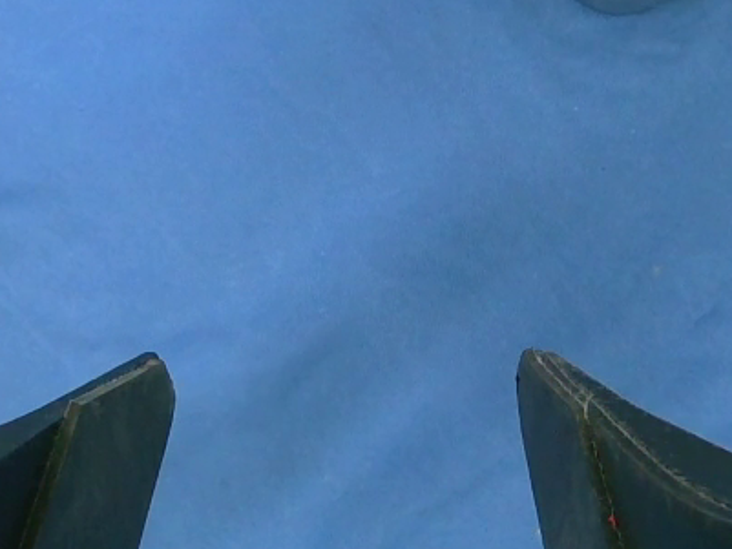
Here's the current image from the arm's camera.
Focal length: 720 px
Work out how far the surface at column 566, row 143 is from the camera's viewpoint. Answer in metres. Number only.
0.247

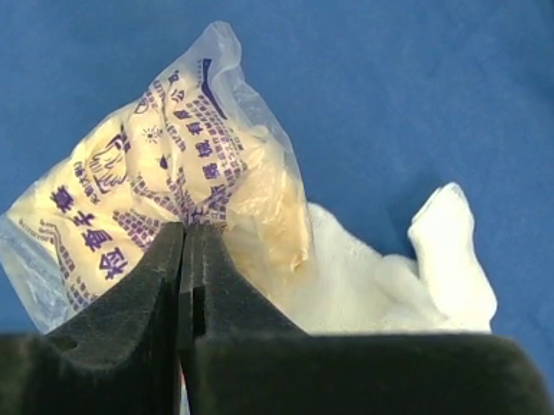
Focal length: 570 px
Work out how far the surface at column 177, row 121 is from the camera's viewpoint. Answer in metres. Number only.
0.149

